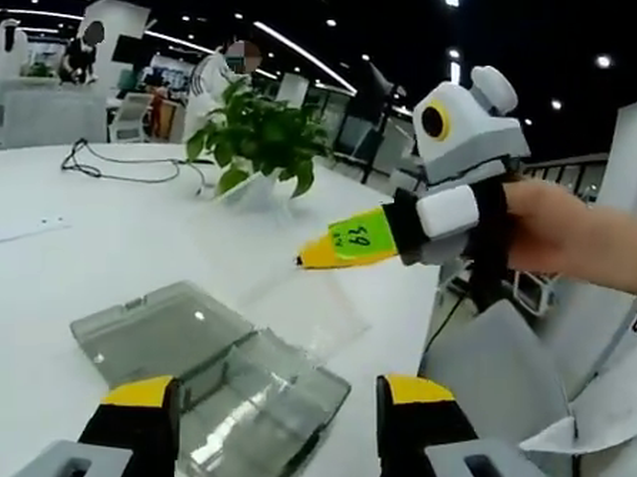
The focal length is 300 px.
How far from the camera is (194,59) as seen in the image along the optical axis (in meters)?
4.49

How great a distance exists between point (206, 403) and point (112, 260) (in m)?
0.26

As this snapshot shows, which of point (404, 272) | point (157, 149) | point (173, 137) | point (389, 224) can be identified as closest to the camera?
point (389, 224)

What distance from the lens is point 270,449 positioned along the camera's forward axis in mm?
218

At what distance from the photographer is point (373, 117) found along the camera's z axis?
2071 mm

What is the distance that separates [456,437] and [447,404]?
0.02 m

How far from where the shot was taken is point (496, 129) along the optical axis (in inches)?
6.33

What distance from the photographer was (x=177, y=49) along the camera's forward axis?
170.54 inches

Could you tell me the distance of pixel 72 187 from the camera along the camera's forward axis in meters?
0.50

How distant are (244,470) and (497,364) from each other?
298mm

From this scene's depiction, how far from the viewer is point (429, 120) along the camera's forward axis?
19.5 centimetres

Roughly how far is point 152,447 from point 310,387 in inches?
9.85

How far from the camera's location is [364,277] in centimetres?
62.6

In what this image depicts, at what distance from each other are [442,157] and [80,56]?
13.566ft

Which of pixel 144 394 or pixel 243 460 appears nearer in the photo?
pixel 144 394

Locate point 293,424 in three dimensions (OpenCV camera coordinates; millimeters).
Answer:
(-19, 180, 251)

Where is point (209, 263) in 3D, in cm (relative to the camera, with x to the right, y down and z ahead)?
(-17.4, 4.0, 45.7)

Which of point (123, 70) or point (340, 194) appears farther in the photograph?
point (123, 70)

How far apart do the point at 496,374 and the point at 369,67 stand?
2193 millimetres

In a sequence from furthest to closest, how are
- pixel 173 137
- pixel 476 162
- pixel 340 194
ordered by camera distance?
pixel 173 137 > pixel 340 194 > pixel 476 162

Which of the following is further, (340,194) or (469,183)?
(340,194)

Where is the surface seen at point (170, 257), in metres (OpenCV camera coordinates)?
(-0.229, 0.029, 0.428)

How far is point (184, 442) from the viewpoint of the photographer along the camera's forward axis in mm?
189
